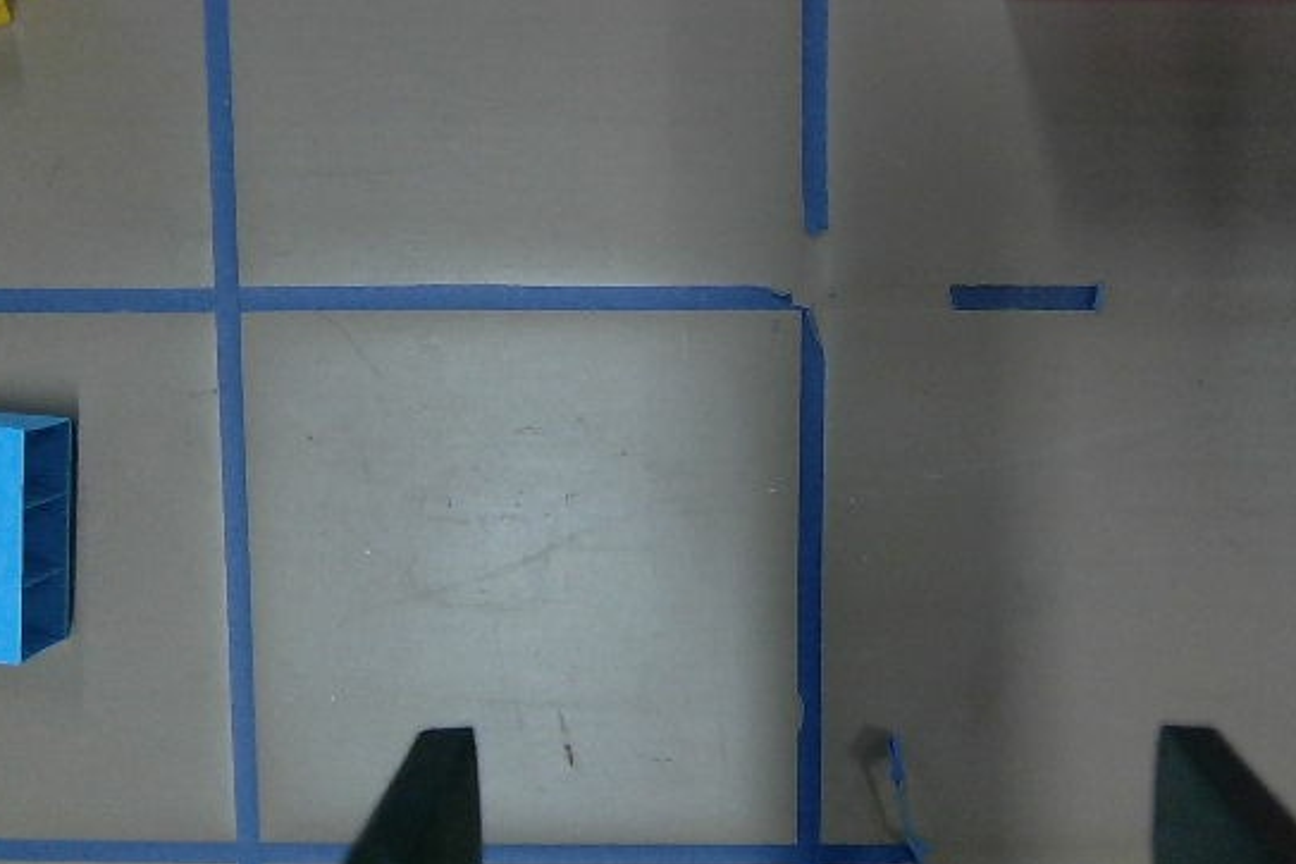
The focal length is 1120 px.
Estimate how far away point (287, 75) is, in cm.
44.8
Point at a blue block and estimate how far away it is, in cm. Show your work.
Position in the image: (20, 454)
Opposite edges: (21, 416), (21, 662)
Span in the image = 662 - 416 = 246 px
Actual span ~ 9.9 cm
Depth = focal length * actual span / span in the image = 1120 * 9.9 / 246 = 45.1 cm
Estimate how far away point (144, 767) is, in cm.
48.5
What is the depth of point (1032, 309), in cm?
45.9
